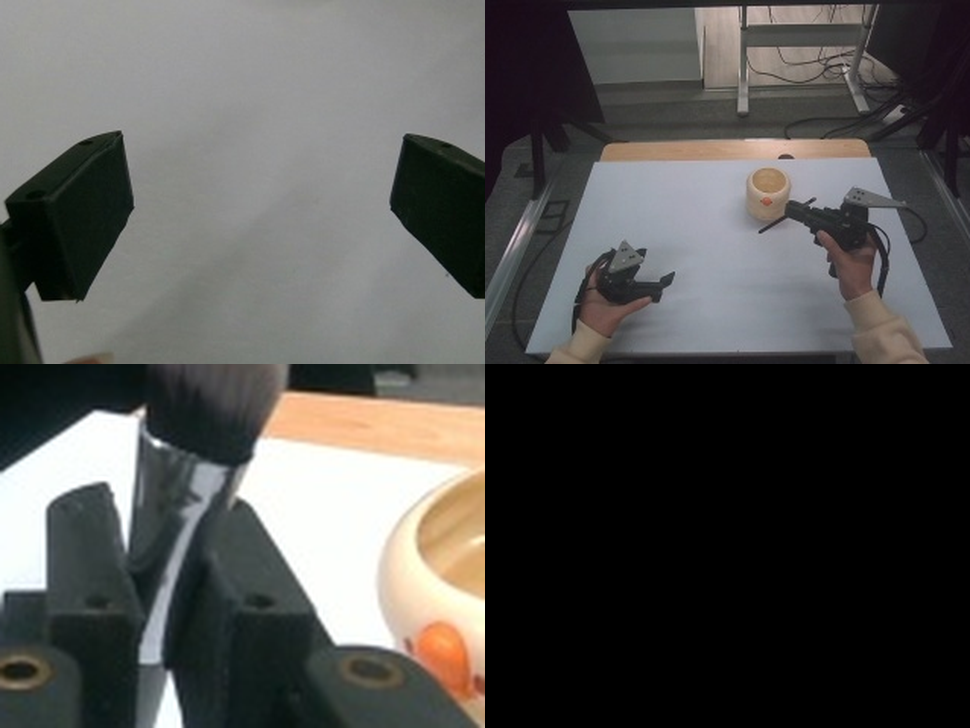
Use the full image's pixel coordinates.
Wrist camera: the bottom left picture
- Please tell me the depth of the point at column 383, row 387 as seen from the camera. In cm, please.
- The distance between the lens and the point at column 383, row 387 is 201.5 cm.
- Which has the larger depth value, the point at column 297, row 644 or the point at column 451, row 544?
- Between the point at column 297, row 644 and the point at column 451, row 544, the more distant from the lens is the point at column 451, row 544.
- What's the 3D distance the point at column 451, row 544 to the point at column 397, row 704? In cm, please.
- Straight-line distance, the point at column 451, row 544 to the point at column 397, row 704: 21.5 cm.
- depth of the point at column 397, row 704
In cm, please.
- The distance from the camera to the point at column 397, row 704 is 7.1 cm.
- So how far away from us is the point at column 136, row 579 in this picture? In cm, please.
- From the viewpoint of this photo, the point at column 136, row 579 is 8.6 cm away.
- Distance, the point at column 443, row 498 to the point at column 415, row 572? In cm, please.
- The point at column 415, row 572 lies at a distance from the point at column 443, row 498 of about 4.4 cm.
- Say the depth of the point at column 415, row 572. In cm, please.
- From the viewpoint of this photo, the point at column 415, row 572 is 23.5 cm away.
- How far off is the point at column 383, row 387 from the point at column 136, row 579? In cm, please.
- distance from the point at column 136, row 579 to the point at column 383, row 387 is roughly 199.9 cm
